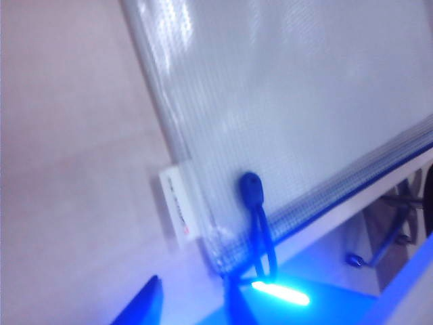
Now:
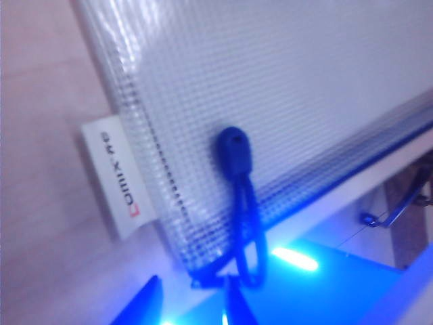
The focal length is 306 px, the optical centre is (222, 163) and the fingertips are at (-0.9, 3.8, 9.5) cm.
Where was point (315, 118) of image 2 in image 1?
[307, 164]
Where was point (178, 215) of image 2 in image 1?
[214, 234]
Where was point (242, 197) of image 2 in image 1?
[257, 221]
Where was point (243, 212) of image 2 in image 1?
[258, 232]
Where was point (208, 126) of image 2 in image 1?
[233, 172]
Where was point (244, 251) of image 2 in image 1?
[260, 260]
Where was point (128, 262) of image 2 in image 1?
[180, 267]
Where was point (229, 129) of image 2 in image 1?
[248, 174]
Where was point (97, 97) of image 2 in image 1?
[163, 153]
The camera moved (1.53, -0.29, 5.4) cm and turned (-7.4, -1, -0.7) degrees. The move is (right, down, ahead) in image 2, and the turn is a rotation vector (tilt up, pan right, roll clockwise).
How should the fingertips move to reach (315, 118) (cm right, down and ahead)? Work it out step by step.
Match in image 1: (307, 164)
Lens distortion: small
Corrected for the turn = (307, 164) rotated by (7.4, 1, 0.7) degrees = (314, 125)
Shift in y = 125 - 118 = 7 px, too small to triangulate
Depth by eye ≈ 15.1 cm
Right of the camera = (x - centre x) × depth / focal length = (315 - 222) × 15.1 / 306 = 4.6 cm
Down from the camera = (y - centre y) × depth / focal length = (118 - 163) × 15.1 / 306 = -2.2 cm
From the fingertips = (right, down, depth) - fingertips = (4.6, -2.2, 15.1) - (-0.9, 3.8, 9.5) = (5.5, -6.0, 5.6) cm
Between the fingers? no
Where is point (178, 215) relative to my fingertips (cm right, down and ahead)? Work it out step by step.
Match in image 1: (214, 234)
Lens distortion: small
Corrected for the turn = (214, 234) rotated by (7.4, 1, 0.7) degrees = (219, 193)
Shift in x = 219 - 178 = 41 px
Pixels from centre = 219 - 222 = -3 px
Depth = (focal length × move right - pixels from centre × move ahead) / shift = (306 × 1.53 - (-3) × 5.4) / 41 = (468.18 - (-16.2)) / 41 = 484.38 / 41 = 11.8 cm
Right of the camera = (x - centre x) × depth / focal length = (178 - 222) × 11.8 / 306 = -1.7 cm
Down from the camera = (y - centre y) × depth / focal length = (215 - 163) × 11.8 / 306 = 2.0 cm
From the fingertips = (right, down, depth) - fingertips = (-1.7, 2.0, 11.8) - (-0.9, 3.8, 9.5) = (-0.8, -1.8, 2.3) cm
Between the fingers? no
